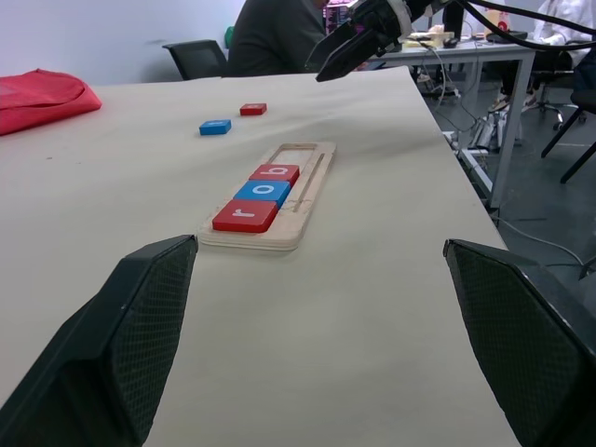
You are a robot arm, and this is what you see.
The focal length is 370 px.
the spot at 326,171 camera depth:
0.277 m.
viewer distance to the spot at 306,382:
0.124 m.
front-most of the spot at 487,286, the spot at 85,319:
The spot at 85,319.
the spot at 326,171 to the spot at 85,319 straight line:
0.231 m.
the spot at 487,286 / the spot at 413,237 distance:
0.123 m.
the spot at 18,87-the spot at 413,237 closer to camera:
The spot at 413,237.
Euclidean distance the spot at 306,382 to the spot at 18,87:
0.620 m.
the spot at 259,380 distance from lens:
0.125 m.
